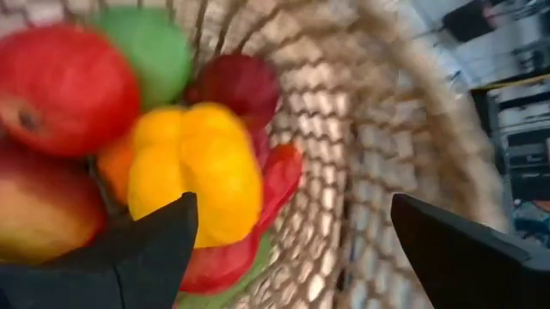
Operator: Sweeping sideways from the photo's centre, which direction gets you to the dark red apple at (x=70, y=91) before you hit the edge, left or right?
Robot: left
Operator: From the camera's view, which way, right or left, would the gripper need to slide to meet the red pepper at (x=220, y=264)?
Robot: left
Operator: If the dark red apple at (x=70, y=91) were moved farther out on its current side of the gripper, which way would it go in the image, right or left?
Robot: left
